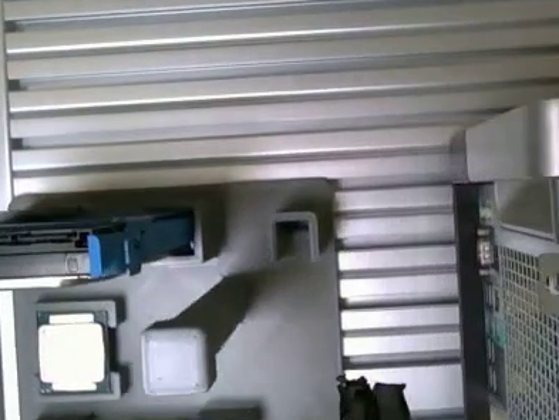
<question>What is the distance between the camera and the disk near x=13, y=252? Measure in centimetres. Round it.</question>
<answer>Approx. 23 cm.</answer>
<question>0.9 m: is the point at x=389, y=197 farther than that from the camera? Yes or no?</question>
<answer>No.</answer>
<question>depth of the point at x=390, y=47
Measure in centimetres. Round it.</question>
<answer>Approx. 36 cm.</answer>
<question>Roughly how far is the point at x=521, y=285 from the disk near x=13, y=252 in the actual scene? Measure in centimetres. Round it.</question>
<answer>Approx. 23 cm.</answer>
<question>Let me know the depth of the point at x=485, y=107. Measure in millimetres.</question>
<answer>Approx. 355 mm.</answer>
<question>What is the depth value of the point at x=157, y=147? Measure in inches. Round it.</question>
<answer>Approx. 15 in.</answer>
